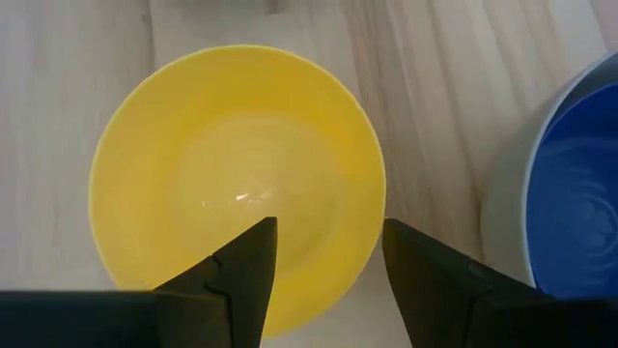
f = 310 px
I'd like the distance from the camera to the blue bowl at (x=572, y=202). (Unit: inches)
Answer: 6.3
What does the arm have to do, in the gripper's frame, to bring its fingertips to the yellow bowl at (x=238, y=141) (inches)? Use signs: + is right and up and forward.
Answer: (-1.8, +0.6, +2.5)
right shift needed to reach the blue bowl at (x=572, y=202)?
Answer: Yes
